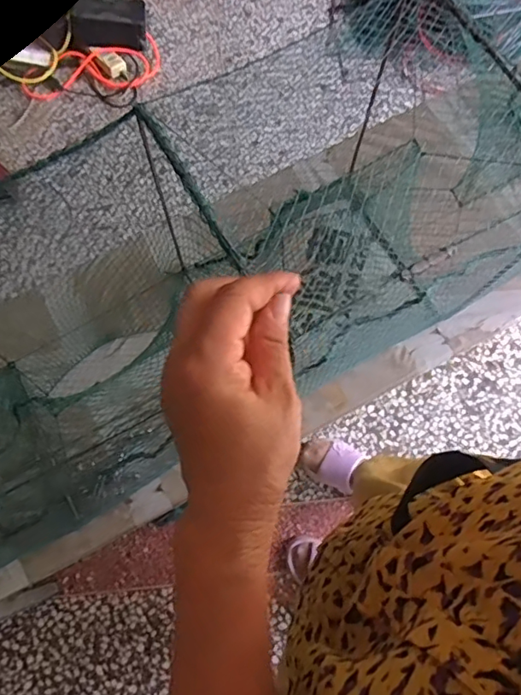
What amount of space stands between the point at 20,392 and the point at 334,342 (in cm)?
35.2

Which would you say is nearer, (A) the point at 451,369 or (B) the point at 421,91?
(A) the point at 451,369

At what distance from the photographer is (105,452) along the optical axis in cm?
55.6

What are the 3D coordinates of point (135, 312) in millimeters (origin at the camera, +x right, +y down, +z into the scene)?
(-143, -40, 591)

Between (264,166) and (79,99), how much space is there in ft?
1.833

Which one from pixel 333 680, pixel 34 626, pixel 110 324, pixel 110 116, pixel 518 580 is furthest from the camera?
pixel 110 116

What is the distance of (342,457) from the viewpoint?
113.3cm

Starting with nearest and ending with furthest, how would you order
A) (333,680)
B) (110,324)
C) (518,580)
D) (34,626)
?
1. (518,580)
2. (333,680)
3. (110,324)
4. (34,626)

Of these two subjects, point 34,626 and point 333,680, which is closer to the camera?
point 333,680

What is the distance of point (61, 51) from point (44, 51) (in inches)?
1.81

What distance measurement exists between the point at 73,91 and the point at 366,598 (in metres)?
1.553

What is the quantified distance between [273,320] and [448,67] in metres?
1.516

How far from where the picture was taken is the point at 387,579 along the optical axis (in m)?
0.288

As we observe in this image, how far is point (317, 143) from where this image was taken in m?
1.402

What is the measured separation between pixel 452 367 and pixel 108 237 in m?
0.916

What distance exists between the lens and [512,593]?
217mm

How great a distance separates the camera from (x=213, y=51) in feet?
4.846

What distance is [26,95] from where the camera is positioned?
4.810 feet

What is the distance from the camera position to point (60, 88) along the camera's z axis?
1456mm

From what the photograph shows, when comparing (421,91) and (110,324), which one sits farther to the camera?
(421,91)

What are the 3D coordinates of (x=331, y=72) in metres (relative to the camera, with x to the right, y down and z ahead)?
(0.198, -0.764, 1.432)

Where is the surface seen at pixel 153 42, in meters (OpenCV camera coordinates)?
(-0.303, -0.864, 1.462)

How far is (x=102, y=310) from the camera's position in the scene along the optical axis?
59.4 cm
